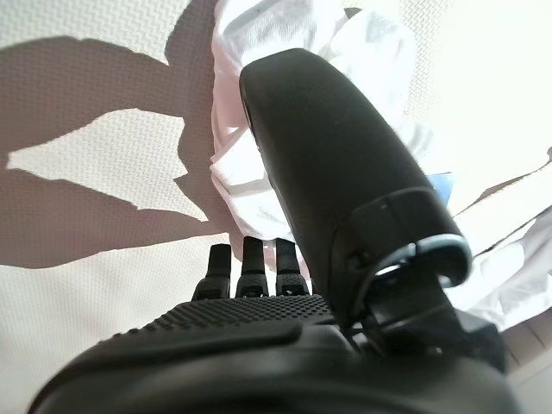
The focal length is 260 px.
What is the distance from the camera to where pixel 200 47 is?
153 millimetres

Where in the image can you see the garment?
(228, 172)

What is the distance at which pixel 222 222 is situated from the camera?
0.24m

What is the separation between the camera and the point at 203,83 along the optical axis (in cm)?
16.5
